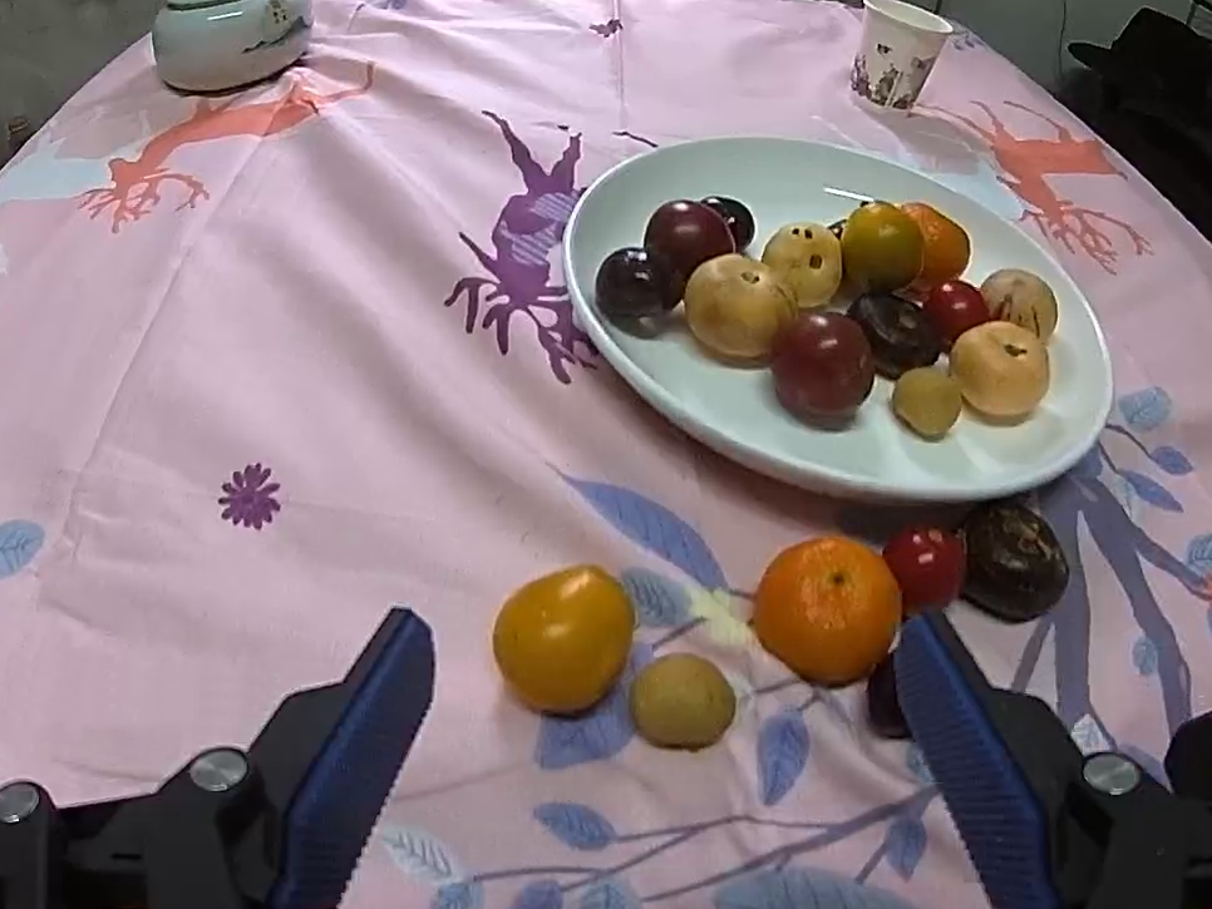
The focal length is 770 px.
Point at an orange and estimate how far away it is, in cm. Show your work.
Location: (826, 606)
Edges: (801, 676), (854, 542)
Apparent size = sqrt((854 - 801)**2 + (676 - 542)**2) = 144 px
Actual size ~ 4.3 cm
Distance from the camera = focal length * actual size / apparent size = 770 * 4.3 / 144 = 23.0 cm
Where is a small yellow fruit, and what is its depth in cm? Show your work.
Location: (561, 628)
Edges: (507, 681), (627, 595)
Apparent size = sqrt((627 - 507)**2 + (681 - 595)**2) = 148 px
Actual size ~ 4.1 cm
Distance from the camera = focal length * actual size / apparent size = 770 * 4.1 / 148 = 21.3 cm
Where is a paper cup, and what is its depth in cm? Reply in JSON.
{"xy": [902, 40], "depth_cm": 50.2}
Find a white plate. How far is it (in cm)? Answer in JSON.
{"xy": [826, 171], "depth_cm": 41.8}
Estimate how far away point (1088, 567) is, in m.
0.272
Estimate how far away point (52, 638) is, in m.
0.192
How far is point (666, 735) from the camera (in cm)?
20.1
